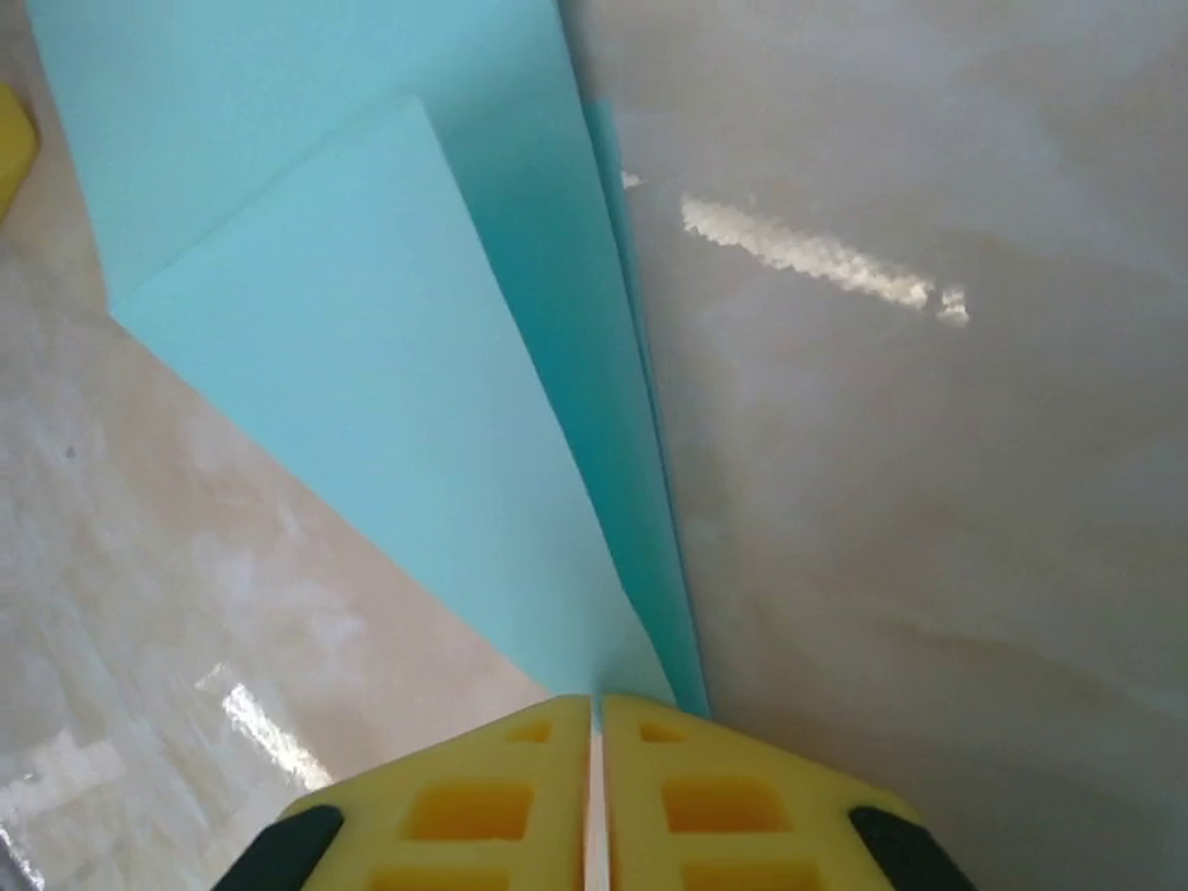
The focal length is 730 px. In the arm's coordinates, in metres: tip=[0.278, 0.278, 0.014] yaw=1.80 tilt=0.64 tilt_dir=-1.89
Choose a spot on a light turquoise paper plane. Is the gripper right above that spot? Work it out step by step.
Light turquoise paper plane: pixel (192, 101)
Going straight down, the gripper lands at: (613, 717)
Gap right in the image ≈ -0.070 m
Gap up in the image ≈ 0.087 m
Image right, in the arm's axes = (cos(yaw), sin(yaw)) = (cos(1.80), sin(1.80)) = (-0.227, 0.974)
Image up, in the arm's axes = (-sin(yaw), cos(yaw)) = (-0.974, -0.227)
Move = gap right × image right + gap up × image up = -0.070 × (-0.227, 0.974) + 0.087 × (-0.974, -0.227) = (-0.069, -0.088) m
Goal = tip + move = (0.278, 0.278) + (-0.069, -0.088) = (0.209, 0.190) m
Length of the move = √((-0.069)² + (-0.088)²) = 0.112 m
Lined up (within 0.02 m)? 0.112 ≥ 0.02, so no
